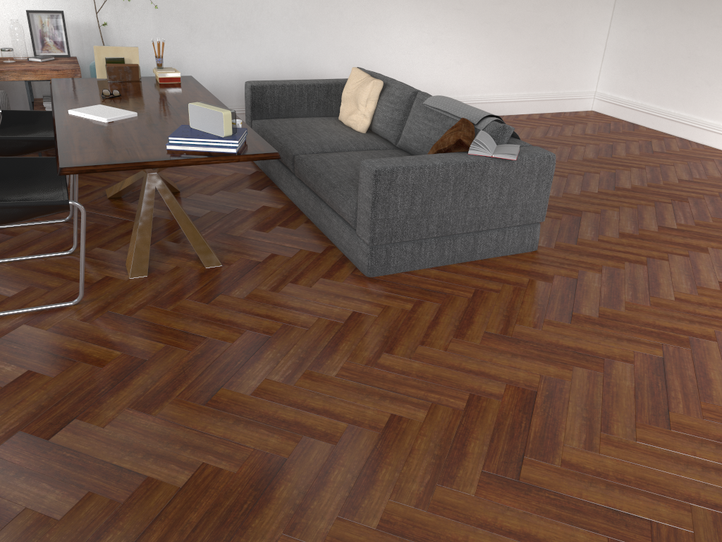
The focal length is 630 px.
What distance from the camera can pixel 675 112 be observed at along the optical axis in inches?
284

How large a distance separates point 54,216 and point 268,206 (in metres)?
1.43

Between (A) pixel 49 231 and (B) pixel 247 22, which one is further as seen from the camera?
(B) pixel 247 22

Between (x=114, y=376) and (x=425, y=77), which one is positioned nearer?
(x=114, y=376)

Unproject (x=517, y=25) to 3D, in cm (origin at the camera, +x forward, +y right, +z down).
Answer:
(732, 183, -304)

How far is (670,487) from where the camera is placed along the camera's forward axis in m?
2.25

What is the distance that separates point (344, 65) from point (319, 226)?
10.3 feet

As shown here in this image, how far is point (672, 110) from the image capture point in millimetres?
7247

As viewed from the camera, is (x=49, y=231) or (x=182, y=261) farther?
(x=49, y=231)

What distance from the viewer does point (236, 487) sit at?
215cm

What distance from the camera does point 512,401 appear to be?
2646mm

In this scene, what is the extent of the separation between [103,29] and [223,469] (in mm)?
4833

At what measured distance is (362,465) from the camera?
2.27 metres

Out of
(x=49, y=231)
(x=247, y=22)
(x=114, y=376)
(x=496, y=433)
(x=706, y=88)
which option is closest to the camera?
(x=496, y=433)

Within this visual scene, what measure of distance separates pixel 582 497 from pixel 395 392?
0.84 meters

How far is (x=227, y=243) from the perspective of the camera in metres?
3.94

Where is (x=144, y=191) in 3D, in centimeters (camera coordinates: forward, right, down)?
(385, -133, -57)

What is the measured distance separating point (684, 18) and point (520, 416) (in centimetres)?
631

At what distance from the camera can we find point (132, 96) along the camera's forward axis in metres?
4.12

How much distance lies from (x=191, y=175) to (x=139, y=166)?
2262 millimetres

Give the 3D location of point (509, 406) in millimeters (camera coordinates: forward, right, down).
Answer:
(2620, 622, 509)

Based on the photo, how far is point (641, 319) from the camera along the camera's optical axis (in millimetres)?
3337

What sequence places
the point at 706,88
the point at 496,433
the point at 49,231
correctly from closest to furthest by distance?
the point at 496,433
the point at 49,231
the point at 706,88
